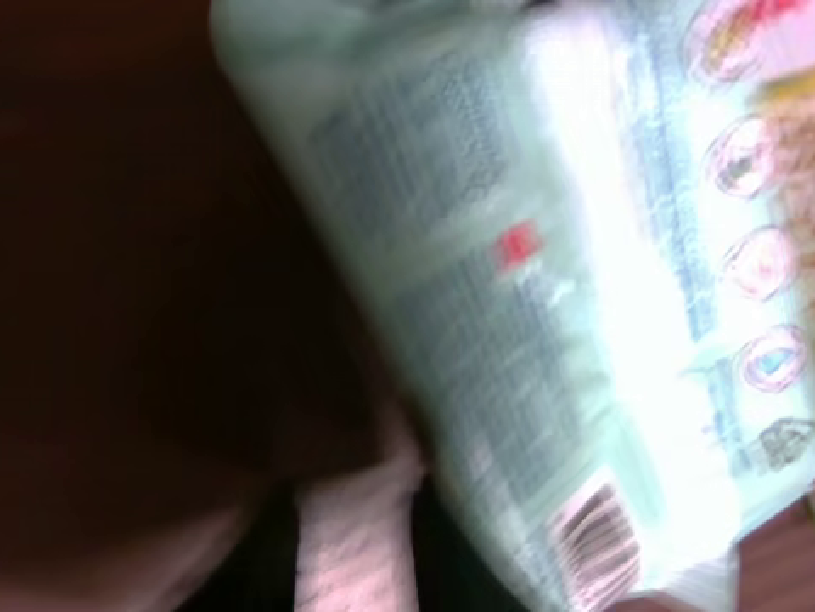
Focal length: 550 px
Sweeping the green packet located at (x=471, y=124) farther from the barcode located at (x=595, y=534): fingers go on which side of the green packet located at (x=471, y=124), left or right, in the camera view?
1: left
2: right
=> 2
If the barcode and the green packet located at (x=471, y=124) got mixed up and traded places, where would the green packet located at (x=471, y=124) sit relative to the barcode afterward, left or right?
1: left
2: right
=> 2
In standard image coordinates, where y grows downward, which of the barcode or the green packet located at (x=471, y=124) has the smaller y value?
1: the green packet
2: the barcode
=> 1
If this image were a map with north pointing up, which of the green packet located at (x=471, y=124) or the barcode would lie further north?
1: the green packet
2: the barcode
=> 1
